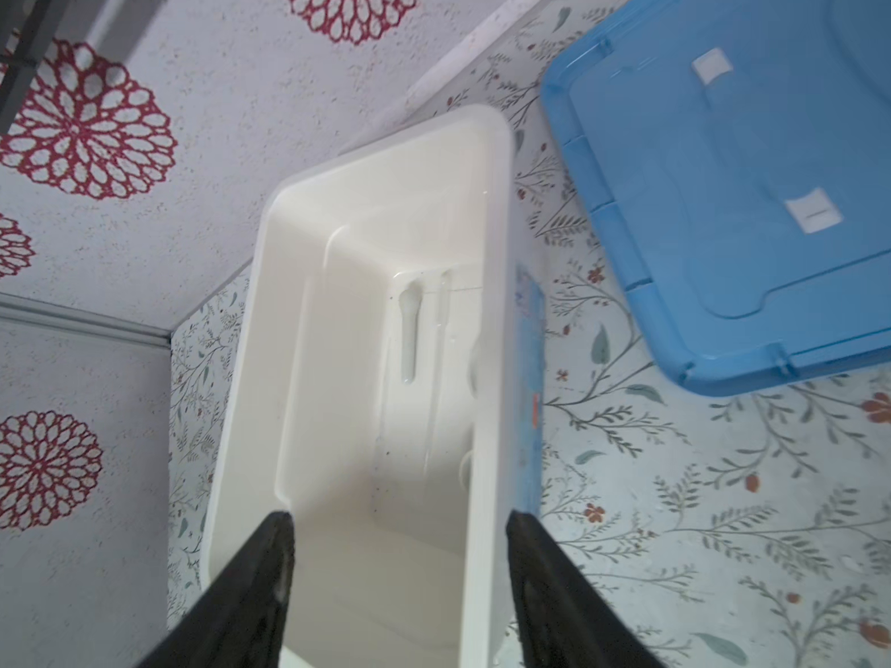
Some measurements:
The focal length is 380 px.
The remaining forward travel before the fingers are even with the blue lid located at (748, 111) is 26.4 cm.
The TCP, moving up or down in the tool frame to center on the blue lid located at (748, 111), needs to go 8.8 cm up.
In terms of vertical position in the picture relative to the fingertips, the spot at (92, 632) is further down.
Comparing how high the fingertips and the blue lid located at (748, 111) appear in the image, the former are lower.
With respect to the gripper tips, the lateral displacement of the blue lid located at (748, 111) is 27.1 cm to the right.
